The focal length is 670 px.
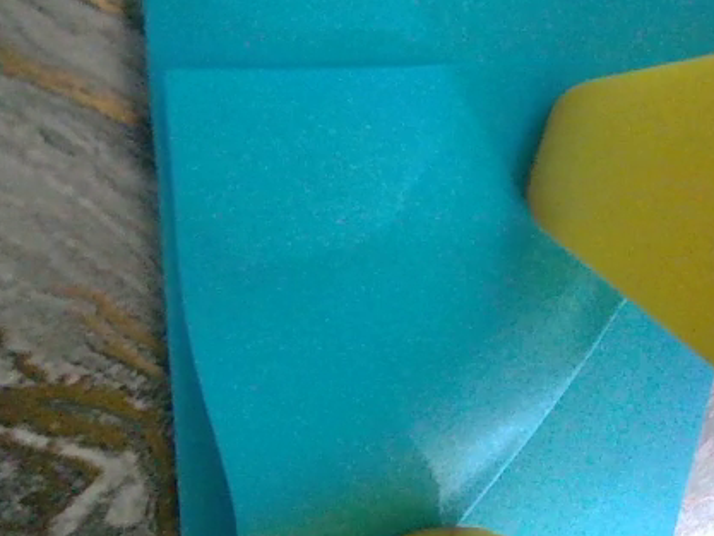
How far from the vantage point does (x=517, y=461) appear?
9.4 centimetres

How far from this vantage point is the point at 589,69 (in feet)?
0.25

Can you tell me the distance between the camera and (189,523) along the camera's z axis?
0.07 metres

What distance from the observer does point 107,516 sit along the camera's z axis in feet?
0.20

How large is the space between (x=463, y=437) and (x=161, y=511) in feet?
0.12

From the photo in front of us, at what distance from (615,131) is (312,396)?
41 mm

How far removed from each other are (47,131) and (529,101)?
4.7 centimetres

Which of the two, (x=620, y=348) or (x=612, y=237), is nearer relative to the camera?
(x=612, y=237)

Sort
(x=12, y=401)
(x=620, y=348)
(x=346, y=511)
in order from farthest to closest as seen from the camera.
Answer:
(x=620, y=348) → (x=346, y=511) → (x=12, y=401)

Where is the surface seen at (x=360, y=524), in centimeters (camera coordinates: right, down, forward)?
(0.0, 3.1, 8.0)

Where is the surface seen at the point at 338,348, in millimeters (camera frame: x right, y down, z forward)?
(-2, 8, 70)

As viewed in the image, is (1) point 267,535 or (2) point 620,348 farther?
(2) point 620,348

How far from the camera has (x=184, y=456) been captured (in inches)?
2.54

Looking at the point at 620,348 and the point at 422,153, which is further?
the point at 620,348

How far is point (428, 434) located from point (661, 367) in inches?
1.96

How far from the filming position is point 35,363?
0.06 metres

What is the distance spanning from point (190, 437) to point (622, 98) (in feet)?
0.17

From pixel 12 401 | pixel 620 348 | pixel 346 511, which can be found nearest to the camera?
pixel 12 401

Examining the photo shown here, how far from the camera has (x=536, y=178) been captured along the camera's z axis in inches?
2.96

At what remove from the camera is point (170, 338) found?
0.198 feet

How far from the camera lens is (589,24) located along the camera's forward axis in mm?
75

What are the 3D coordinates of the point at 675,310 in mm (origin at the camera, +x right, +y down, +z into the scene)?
(29, 4, 58)

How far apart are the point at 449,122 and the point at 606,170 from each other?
0.055 feet
